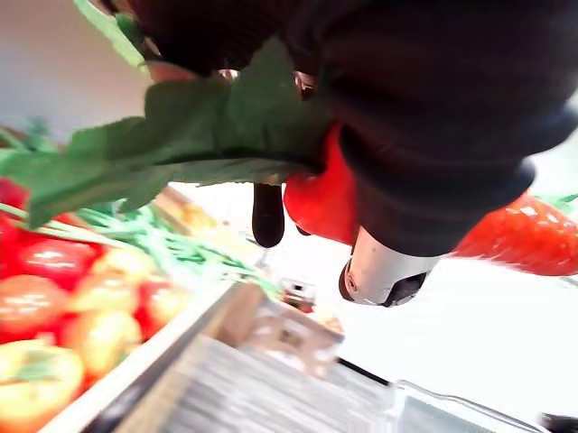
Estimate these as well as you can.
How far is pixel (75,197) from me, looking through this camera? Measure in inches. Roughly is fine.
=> approximately 3 in
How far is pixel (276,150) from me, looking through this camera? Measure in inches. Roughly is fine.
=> approximately 4 in
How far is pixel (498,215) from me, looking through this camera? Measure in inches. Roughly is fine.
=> approximately 5 in
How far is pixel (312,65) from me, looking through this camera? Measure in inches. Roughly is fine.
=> approximately 3 in
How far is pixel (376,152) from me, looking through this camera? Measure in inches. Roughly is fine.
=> approximately 3 in
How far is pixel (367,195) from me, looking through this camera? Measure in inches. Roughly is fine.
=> approximately 3 in
